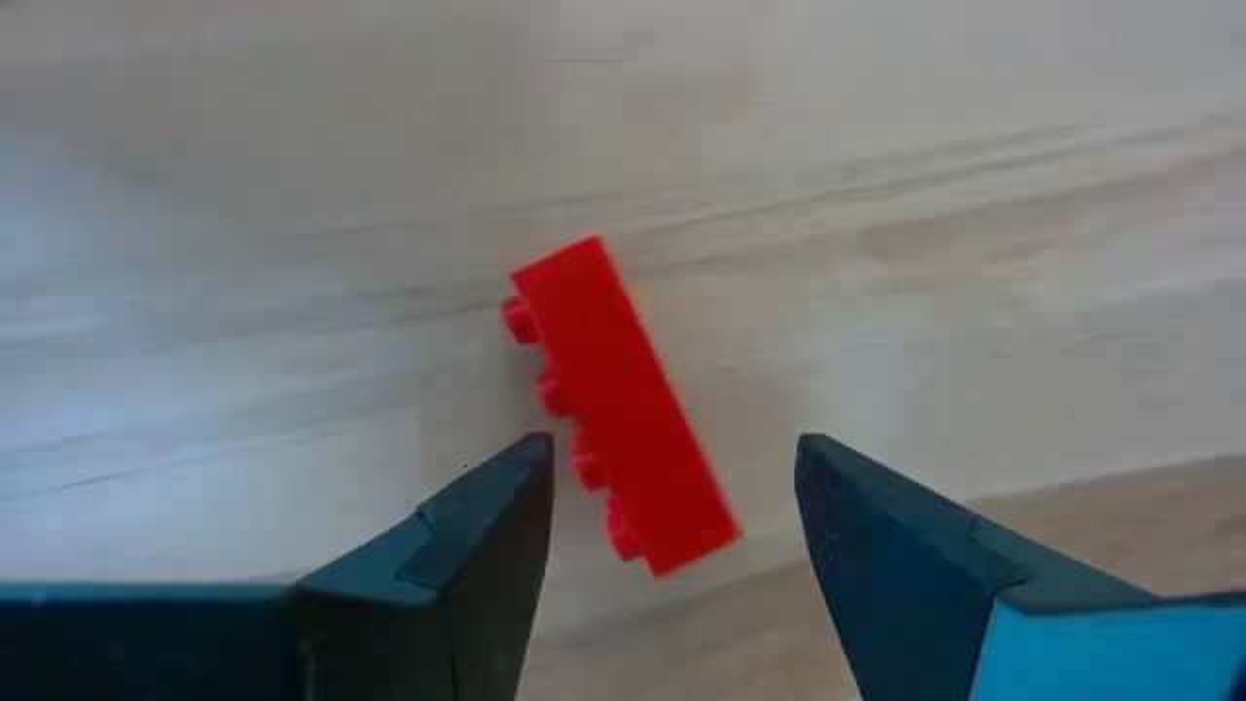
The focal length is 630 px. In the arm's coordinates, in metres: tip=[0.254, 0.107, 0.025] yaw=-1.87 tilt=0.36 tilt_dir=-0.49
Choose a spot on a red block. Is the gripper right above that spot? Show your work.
Red block: pixel (622, 405)
Going straight down, the gripper lands at: (673, 452)
Gap right in the picture: about -0.010 m
Gap up in the picture: about 0.009 m
Picture right, in the arm's axes = (cos(yaw), sin(yaw)) = (cos(-1.87), sin(-1.87)) = (-0.295, -0.956)
Picture up, in the arm's axes = (-sin(yaw), cos(yaw)) = (0.956, -0.295)
Move = gap right * picture right + gap up * picture up = -0.010 * (-0.295, -0.956) + 0.009 * (0.956, -0.295) = (0.012, 0.007) m
Target = tip + move = (0.254, 0.107) + (0.012, 0.007) = (0.266, 0.114) m
Distance to move = sqrt(0.012^2 + 0.007^2) = 0.014 m
Lined up (within 0.02 m)? 0.014 < 0.02, so yes
